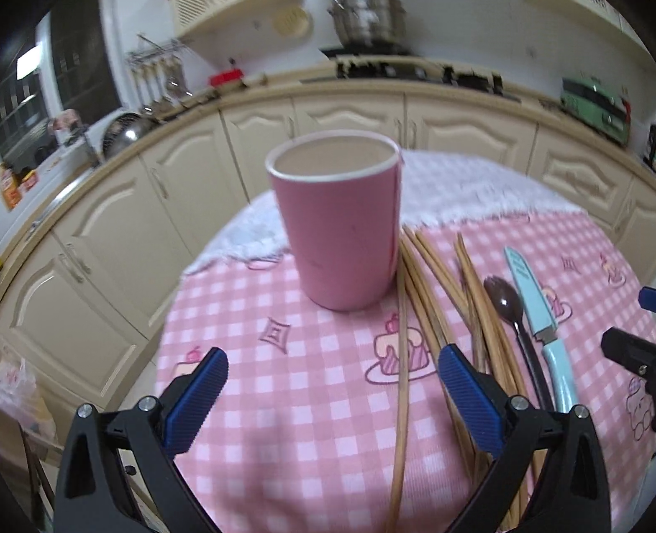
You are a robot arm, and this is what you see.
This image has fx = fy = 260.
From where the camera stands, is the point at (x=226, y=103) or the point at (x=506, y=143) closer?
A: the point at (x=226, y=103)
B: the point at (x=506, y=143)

B: the point at (x=506, y=143)

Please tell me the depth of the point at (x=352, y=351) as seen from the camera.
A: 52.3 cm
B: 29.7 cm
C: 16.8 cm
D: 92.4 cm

C: 16.8 cm

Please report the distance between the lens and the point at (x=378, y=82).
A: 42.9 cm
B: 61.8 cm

B: 61.8 cm

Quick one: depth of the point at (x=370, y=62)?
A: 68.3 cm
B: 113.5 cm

A: 68.3 cm

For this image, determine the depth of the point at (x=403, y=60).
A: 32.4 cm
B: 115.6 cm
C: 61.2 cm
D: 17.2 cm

C: 61.2 cm

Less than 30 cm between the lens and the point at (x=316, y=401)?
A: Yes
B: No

A: Yes

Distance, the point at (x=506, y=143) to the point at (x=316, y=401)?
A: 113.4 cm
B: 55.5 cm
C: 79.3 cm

C: 79.3 cm

